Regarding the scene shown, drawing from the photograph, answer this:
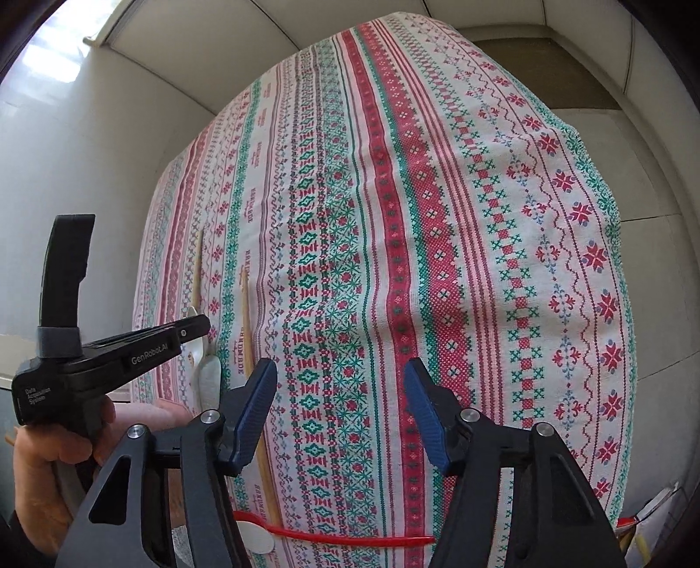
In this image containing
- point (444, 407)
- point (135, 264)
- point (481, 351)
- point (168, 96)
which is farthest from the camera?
point (168, 96)

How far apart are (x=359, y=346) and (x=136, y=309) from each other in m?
0.403

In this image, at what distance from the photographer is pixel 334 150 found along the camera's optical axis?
8.11 inches

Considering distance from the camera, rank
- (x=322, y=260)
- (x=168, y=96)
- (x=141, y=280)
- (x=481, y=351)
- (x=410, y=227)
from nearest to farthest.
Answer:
(x=481, y=351) < (x=410, y=227) < (x=322, y=260) < (x=141, y=280) < (x=168, y=96)

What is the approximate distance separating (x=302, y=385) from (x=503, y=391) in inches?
5.03

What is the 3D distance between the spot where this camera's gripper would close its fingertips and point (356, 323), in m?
0.038

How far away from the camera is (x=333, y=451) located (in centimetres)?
15.6

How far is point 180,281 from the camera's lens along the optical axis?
28.5cm

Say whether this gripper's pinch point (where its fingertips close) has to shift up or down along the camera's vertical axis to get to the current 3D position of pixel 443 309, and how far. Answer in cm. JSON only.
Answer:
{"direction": "up", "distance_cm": 2.9}

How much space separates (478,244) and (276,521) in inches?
10.30

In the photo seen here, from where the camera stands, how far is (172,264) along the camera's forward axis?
12.12 inches

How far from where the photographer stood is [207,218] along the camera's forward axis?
0.284 m

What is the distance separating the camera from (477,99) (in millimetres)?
148

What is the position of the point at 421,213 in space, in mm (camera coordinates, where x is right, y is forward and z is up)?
(50, 159, 52)

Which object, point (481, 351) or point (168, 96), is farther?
point (168, 96)

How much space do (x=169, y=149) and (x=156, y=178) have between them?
0.394ft

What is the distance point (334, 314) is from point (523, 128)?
0.189 metres

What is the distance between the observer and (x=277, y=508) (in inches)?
6.50

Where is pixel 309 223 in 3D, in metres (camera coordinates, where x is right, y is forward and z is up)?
(-0.025, 0.201, 0.055)

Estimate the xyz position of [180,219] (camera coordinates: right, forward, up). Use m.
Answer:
(-0.233, 0.325, 0.108)

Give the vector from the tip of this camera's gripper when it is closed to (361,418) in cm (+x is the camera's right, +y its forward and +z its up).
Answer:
(1.1, 2.3, -3.9)

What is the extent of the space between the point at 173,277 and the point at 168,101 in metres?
0.732

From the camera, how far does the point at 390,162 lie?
177 millimetres

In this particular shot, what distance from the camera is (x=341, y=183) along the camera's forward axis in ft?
0.641

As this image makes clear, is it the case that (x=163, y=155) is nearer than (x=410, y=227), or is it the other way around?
(x=410, y=227)

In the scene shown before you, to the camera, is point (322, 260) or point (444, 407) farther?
point (322, 260)

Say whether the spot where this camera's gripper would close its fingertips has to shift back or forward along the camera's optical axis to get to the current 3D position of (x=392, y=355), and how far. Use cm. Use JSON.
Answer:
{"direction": "forward", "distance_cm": 2.1}
